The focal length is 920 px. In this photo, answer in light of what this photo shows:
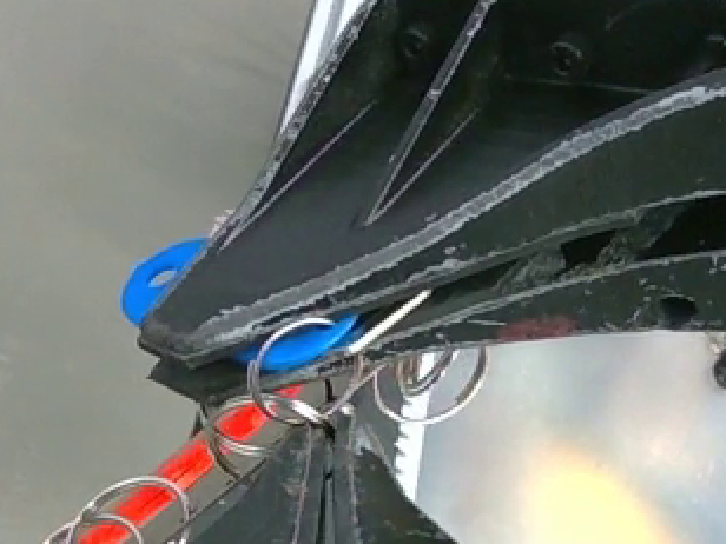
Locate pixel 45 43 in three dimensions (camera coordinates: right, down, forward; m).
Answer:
(-0.175, -0.126, 0.506)

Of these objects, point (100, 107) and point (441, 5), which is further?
point (100, 107)

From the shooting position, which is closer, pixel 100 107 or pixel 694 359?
pixel 100 107

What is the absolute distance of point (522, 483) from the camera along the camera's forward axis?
21.71 inches

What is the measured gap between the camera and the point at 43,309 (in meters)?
0.437

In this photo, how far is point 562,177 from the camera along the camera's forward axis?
13.2cm

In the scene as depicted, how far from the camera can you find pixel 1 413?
40.4cm

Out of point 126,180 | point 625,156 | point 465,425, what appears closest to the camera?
point 625,156

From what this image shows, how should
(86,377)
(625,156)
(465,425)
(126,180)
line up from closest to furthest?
(625,156)
(86,377)
(126,180)
(465,425)

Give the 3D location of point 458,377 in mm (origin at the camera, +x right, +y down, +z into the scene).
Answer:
(58, 65, 561)

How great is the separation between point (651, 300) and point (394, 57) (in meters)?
0.063

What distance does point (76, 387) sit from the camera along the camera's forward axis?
42.9cm

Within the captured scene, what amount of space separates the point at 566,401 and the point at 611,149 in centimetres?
49.4

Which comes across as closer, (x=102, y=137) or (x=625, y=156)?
(x=625, y=156)

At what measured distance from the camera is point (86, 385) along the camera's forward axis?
1.418 ft

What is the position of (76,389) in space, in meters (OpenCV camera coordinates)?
(-0.136, 0.056, 0.428)

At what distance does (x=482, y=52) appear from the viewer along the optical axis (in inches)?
6.25

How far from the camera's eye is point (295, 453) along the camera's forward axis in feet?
0.409

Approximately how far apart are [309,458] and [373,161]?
0.179 ft

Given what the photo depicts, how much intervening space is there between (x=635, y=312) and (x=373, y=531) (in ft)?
0.231

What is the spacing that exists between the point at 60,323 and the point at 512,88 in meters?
0.331

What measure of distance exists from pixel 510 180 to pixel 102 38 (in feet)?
1.469

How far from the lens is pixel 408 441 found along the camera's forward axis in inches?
20.29
